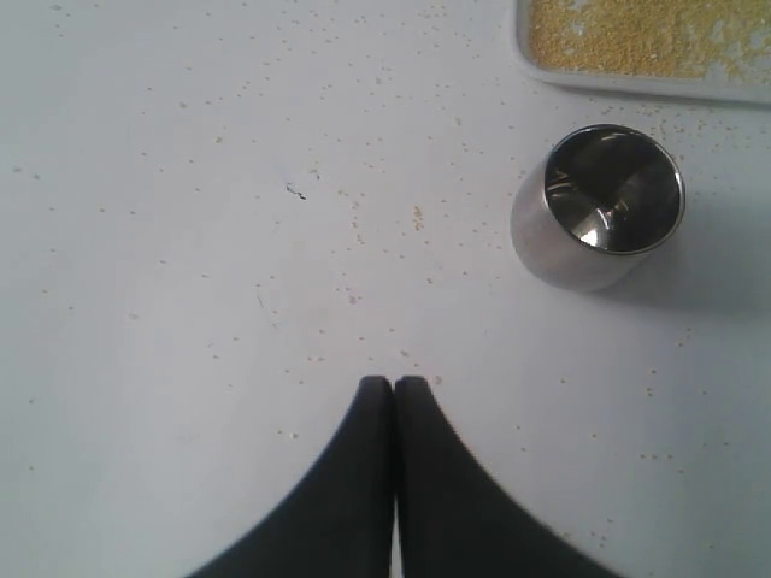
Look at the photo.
- For my lab report, what is the width of the small steel cup located at (600, 204), in mm?
- 87mm
- What's the camera's distance to the tray located at (700, 89), in mm?
- 370mm
